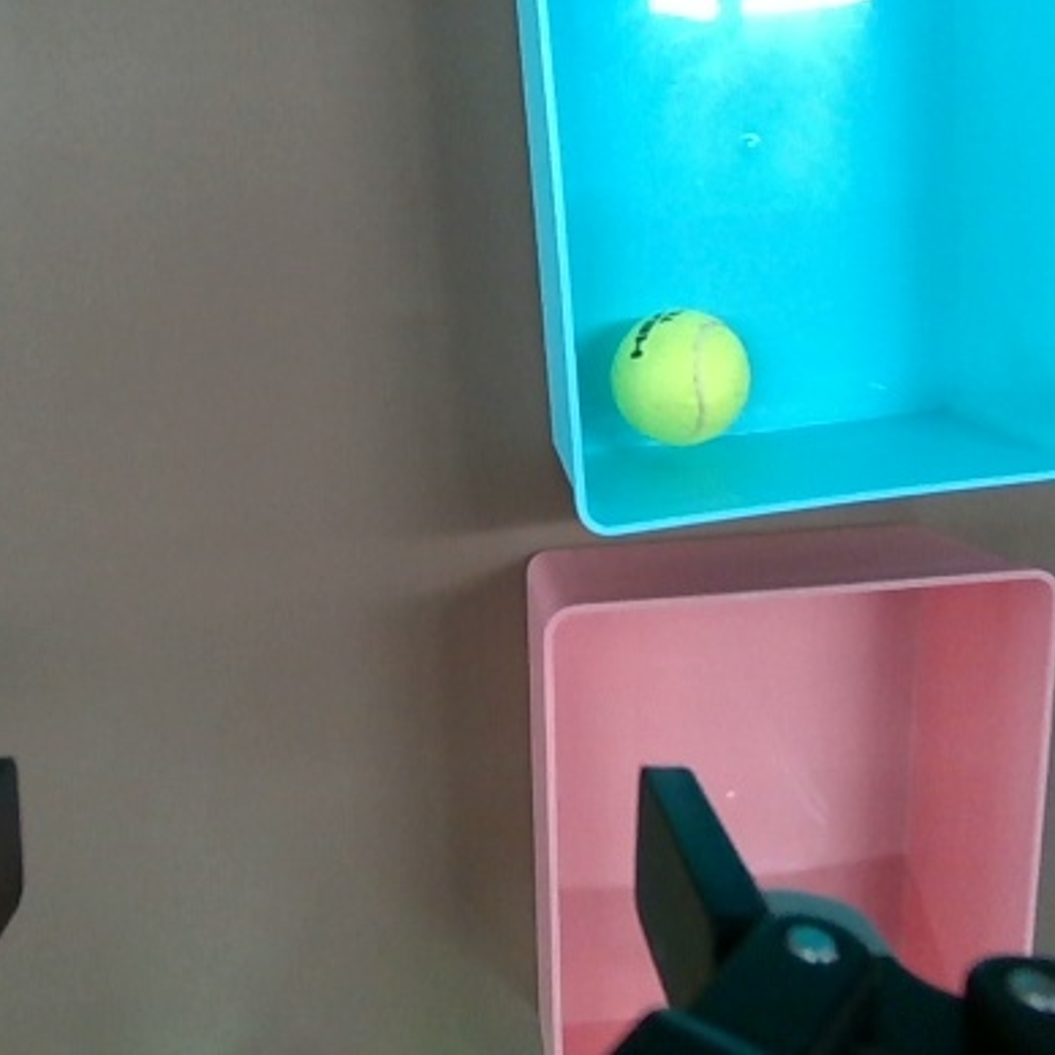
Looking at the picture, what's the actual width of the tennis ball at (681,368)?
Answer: 63 mm
